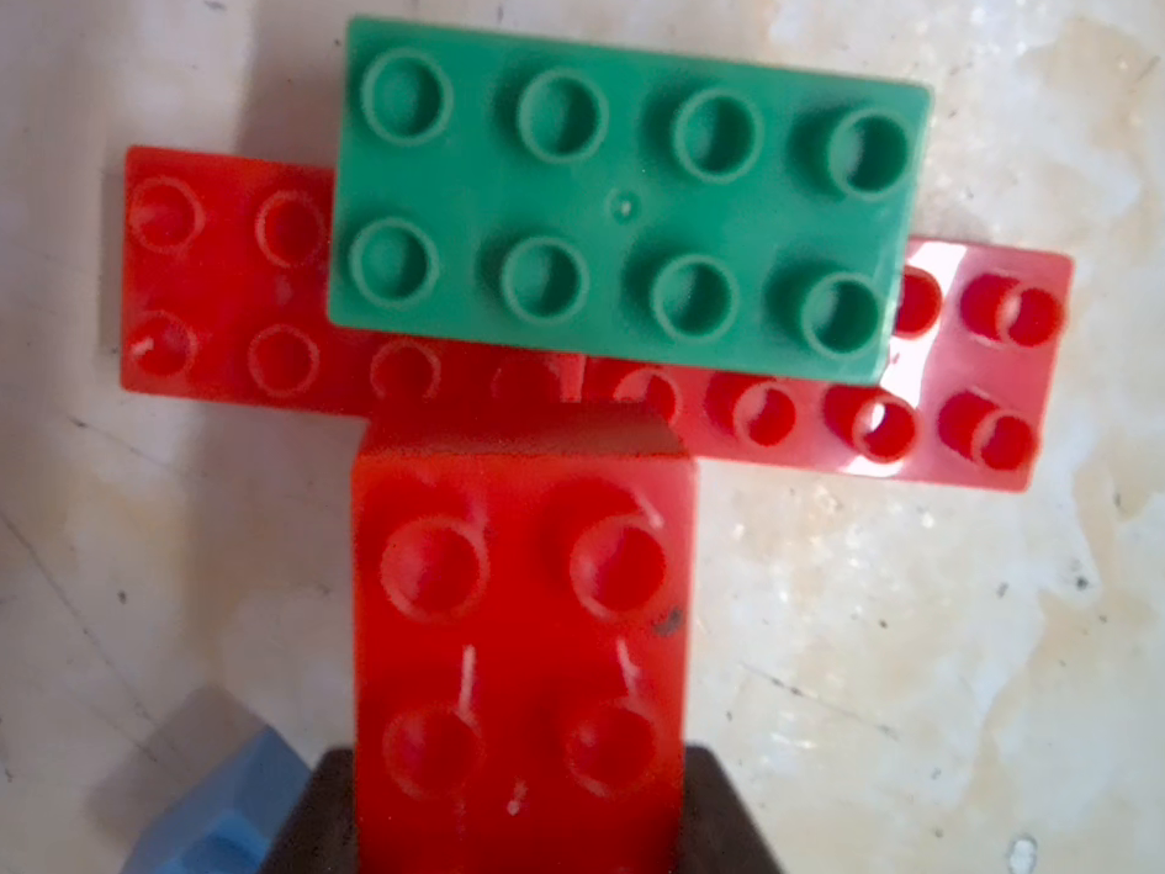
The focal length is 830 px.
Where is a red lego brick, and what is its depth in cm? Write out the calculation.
Pixel: (520, 526)
Opposite edges: (359, 739), (681, 739)
Apparent size = 681 - 359 = 322 px
True size ~ 2.9 cm
Depth = focal length * true size / apparent size = 830 * 2.9 / 322 = 7.5 cm
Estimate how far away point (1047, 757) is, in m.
0.143
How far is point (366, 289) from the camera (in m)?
0.087
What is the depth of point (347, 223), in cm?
8.8
